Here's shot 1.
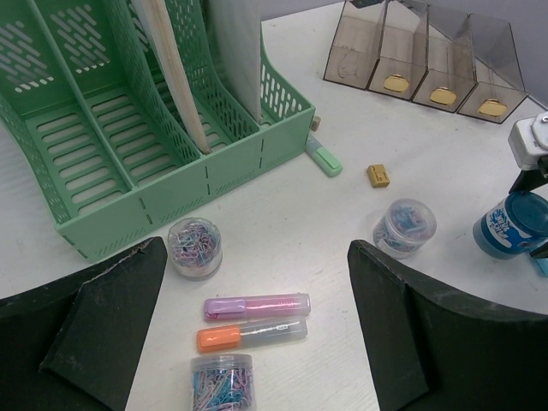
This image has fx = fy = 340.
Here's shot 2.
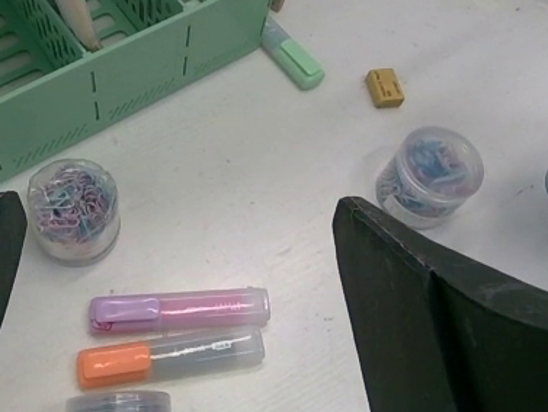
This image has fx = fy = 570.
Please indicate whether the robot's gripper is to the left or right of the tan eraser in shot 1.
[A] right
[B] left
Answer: [B]
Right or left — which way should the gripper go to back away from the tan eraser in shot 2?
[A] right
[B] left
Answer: [B]
